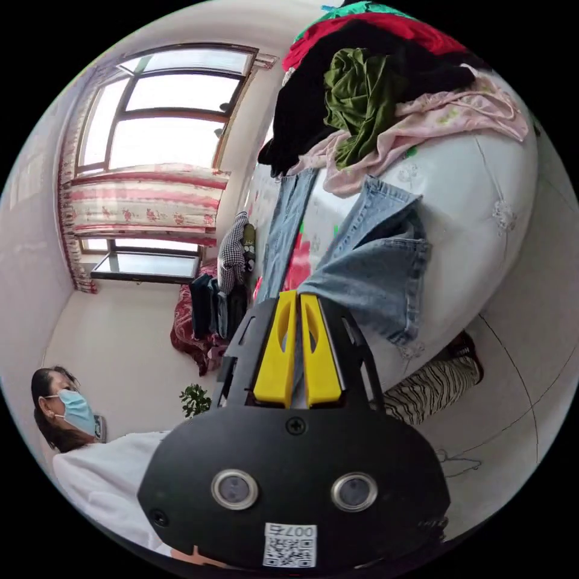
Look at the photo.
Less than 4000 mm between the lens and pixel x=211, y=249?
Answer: Yes.
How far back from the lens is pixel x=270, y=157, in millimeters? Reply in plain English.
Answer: From the lens, pixel x=270, y=157 is about 448 mm away.
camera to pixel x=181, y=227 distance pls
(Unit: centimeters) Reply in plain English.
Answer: The distance from the camera to pixel x=181, y=227 is 140.0 cm.
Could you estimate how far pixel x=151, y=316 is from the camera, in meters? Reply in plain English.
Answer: Measured from the camera, pixel x=151, y=316 is 1.663 m away.
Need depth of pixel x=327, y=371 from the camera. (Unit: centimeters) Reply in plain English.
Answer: Measured from the camera, pixel x=327, y=371 is 6.7 cm away.
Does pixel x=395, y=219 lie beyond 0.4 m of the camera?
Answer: No.
